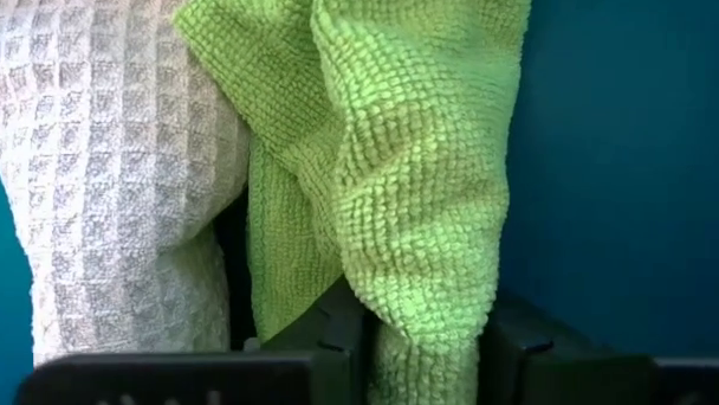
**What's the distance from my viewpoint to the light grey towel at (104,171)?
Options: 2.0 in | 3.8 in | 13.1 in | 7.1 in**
3.8 in

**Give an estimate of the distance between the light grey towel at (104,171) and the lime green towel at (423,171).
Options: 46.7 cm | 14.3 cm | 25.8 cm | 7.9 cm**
7.9 cm

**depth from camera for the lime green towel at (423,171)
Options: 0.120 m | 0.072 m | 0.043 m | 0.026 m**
0.072 m

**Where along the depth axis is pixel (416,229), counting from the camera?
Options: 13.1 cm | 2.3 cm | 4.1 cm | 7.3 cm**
7.3 cm

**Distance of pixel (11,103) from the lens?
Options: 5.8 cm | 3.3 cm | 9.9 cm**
9.9 cm

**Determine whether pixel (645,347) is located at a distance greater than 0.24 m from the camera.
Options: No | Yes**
No

